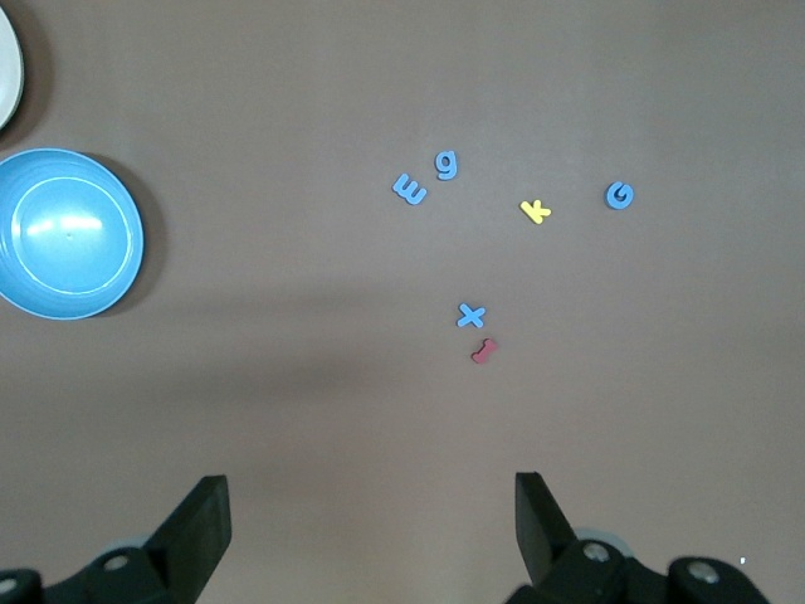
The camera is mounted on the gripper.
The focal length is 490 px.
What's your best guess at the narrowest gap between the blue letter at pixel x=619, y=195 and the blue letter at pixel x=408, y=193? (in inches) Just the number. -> 8.5
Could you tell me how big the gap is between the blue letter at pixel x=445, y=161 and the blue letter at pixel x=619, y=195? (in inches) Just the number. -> 7.2
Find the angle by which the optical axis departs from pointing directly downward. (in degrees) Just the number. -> 8
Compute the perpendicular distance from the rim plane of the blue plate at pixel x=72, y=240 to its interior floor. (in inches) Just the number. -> 0.7
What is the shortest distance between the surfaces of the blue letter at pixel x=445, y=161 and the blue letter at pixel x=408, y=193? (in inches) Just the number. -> 0.8
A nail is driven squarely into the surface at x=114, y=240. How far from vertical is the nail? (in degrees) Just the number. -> 2
